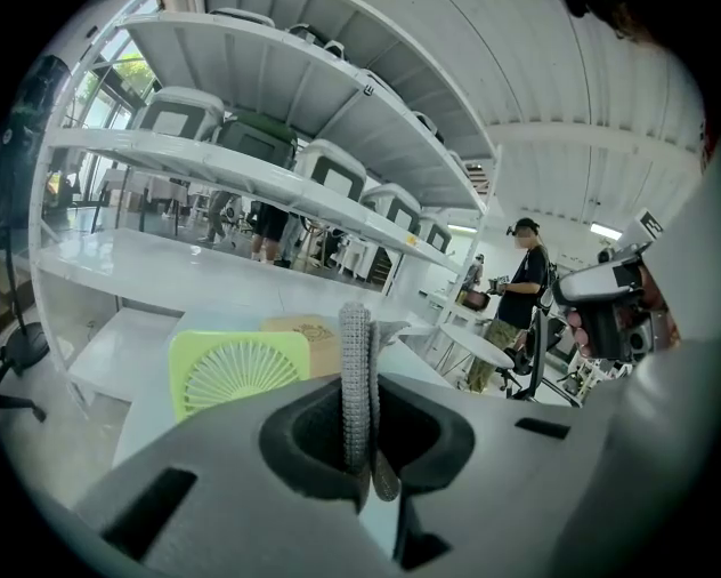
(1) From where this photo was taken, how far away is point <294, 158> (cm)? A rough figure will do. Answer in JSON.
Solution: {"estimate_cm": 54}
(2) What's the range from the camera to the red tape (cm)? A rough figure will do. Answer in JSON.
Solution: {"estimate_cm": null}
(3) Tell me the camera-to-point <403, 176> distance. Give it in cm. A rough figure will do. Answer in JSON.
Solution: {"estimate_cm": 98}
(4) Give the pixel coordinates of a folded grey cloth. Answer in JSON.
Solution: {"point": [355, 363]}
